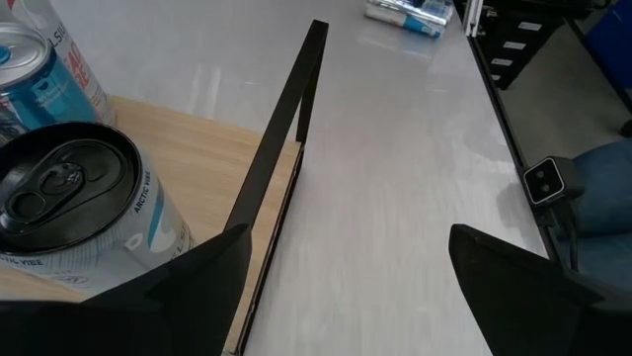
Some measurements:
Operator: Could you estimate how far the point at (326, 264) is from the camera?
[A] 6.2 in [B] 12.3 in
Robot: [B] 12.3 in
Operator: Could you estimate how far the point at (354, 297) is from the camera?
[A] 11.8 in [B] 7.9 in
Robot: [A] 11.8 in
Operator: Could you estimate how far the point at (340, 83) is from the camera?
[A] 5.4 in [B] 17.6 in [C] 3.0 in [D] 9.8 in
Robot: [B] 17.6 in
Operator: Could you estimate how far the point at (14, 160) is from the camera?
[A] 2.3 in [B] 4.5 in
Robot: [B] 4.5 in
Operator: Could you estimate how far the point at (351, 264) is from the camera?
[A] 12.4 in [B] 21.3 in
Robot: [A] 12.4 in
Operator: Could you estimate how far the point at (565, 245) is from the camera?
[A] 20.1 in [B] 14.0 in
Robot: [B] 14.0 in
